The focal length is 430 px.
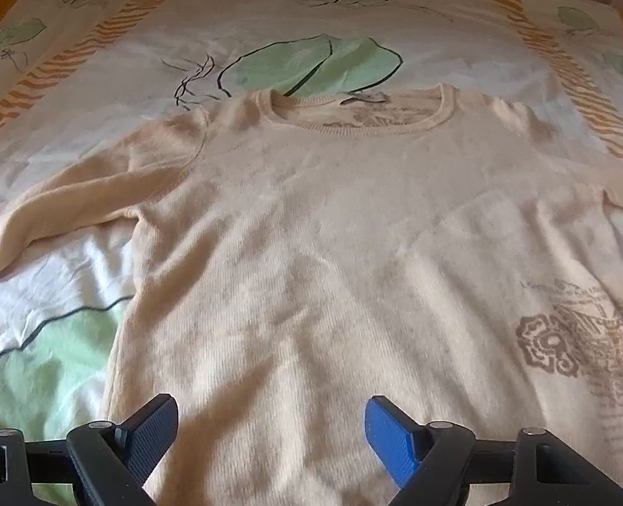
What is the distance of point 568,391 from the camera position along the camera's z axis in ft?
0.63

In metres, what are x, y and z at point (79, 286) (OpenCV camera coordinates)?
(-0.147, 0.018, 0.243)

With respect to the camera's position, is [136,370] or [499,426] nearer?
[499,426]

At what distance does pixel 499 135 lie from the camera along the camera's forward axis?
0.37 m

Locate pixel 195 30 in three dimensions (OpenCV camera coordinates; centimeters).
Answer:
(-18.6, -38.6, 64.0)

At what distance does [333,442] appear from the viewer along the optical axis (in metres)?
0.17

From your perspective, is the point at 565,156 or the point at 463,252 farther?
the point at 565,156

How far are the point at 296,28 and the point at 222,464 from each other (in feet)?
2.18

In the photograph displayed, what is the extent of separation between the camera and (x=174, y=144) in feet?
1.17

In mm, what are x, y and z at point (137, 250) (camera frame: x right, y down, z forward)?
(-112, -3, 261)

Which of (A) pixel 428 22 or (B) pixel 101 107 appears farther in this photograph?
(A) pixel 428 22

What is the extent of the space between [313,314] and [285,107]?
0.26 m

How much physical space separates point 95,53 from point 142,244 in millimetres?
537

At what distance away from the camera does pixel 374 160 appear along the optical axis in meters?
0.34

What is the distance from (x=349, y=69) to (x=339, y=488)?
1.523ft

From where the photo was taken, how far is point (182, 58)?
1.815 feet

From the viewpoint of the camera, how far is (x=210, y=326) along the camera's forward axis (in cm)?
21.9

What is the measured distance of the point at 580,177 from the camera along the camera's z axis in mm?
330

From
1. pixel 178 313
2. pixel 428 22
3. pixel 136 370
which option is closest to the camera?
pixel 136 370

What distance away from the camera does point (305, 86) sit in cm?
45.5

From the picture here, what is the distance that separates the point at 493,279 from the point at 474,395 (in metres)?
0.09

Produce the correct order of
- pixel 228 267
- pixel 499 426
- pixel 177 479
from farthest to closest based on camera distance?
pixel 228 267 > pixel 499 426 > pixel 177 479

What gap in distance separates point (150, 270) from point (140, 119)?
0.24 m
